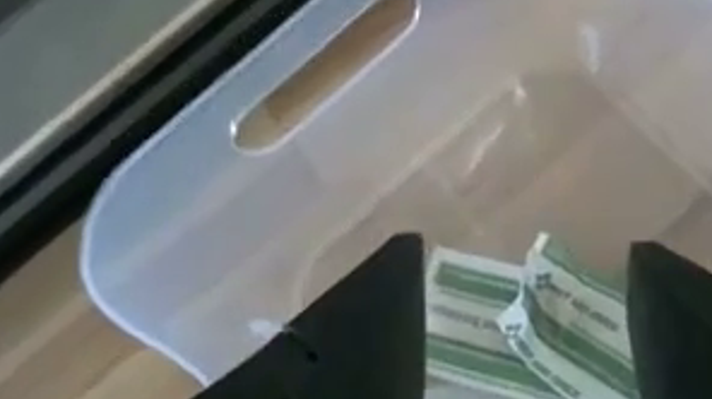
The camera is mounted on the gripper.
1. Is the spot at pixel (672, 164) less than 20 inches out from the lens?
yes
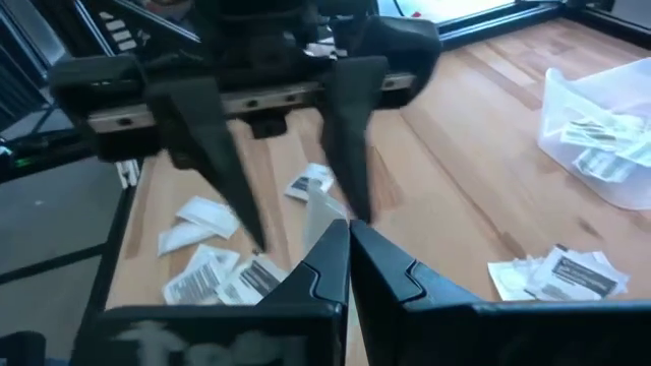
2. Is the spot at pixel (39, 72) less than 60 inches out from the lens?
no
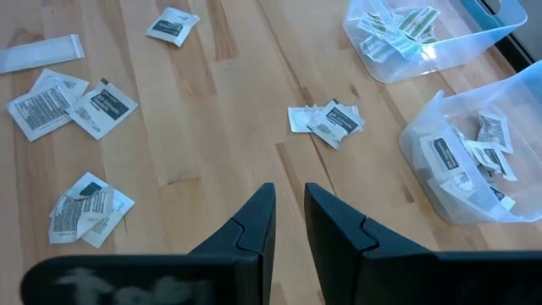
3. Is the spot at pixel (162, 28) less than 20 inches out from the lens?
yes
